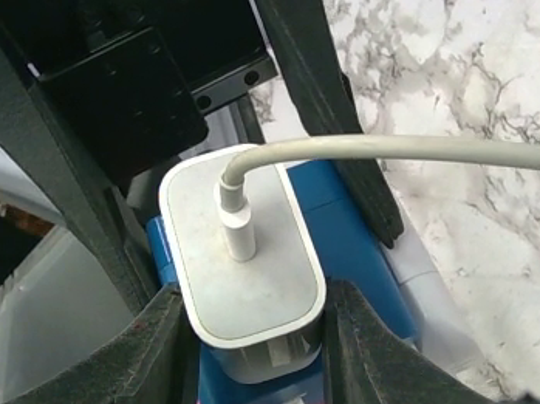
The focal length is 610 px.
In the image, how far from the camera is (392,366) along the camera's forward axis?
88 millimetres

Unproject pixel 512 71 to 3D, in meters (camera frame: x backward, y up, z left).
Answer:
(-0.445, 0.097, -0.181)

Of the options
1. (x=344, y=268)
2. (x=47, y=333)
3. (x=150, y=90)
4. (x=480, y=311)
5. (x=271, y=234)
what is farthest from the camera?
(x=47, y=333)

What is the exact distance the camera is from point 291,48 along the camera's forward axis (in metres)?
0.17

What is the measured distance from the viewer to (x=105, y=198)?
169 millimetres

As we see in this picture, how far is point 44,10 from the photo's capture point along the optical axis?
0.18 metres

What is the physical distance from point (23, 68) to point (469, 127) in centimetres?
36.0

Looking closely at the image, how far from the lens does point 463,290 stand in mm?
399

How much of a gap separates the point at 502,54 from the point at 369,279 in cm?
36.5

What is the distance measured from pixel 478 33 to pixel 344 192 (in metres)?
0.38

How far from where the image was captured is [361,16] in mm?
614

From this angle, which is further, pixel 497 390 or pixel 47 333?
pixel 47 333

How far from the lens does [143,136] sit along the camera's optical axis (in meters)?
0.21

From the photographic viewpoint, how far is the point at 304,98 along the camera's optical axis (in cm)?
17.9

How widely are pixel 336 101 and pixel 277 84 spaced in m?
0.52

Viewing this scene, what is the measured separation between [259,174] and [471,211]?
1.079 ft

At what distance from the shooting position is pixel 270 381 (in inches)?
5.64

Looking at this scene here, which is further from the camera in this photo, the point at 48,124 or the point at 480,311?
the point at 480,311

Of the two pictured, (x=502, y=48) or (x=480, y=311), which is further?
(x=502, y=48)

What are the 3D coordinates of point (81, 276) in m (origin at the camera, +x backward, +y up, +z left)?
(-0.830, -0.101, 0.255)

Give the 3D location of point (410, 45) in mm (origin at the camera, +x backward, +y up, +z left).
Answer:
(-541, 140, -126)

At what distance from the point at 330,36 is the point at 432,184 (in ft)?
1.01

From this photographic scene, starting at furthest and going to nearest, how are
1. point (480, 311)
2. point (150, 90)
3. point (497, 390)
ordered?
1. point (480, 311)
2. point (497, 390)
3. point (150, 90)
